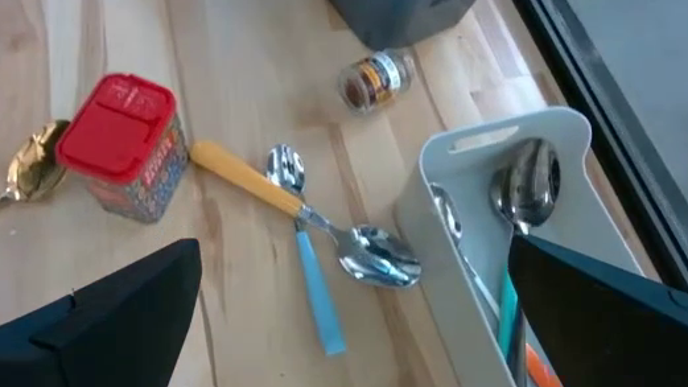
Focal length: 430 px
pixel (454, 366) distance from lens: 30 centimeters
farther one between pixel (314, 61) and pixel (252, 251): pixel (314, 61)
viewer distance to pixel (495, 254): 34 centimeters
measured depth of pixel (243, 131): 34 centimeters
